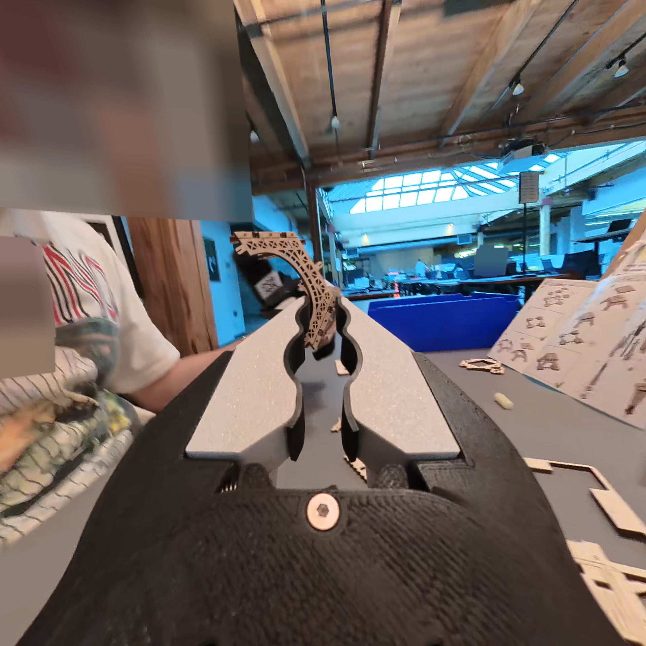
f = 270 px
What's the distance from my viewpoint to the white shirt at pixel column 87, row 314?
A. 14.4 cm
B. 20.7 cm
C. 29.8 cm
C
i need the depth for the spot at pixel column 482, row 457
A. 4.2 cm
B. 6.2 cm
B
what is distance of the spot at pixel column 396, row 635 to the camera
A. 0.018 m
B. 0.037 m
B
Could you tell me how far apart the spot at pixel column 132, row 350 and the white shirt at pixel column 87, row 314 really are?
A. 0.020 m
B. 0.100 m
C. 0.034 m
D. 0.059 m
B
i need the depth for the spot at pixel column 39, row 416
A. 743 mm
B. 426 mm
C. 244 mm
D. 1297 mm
C
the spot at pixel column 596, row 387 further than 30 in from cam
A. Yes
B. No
B
